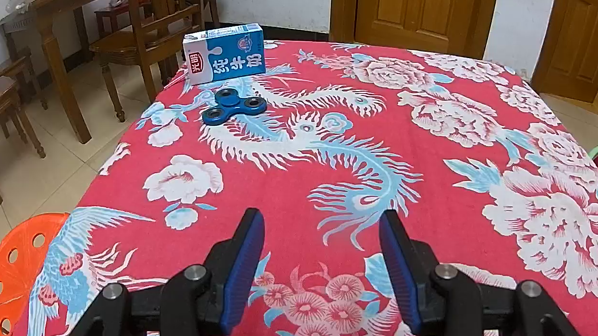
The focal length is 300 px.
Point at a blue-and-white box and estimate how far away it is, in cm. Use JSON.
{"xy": [217, 53], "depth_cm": 35.6}
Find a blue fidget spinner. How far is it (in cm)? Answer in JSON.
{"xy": [231, 102], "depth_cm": 31.2}
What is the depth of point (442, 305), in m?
0.066
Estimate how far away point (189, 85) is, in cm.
36.9
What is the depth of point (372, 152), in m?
0.271
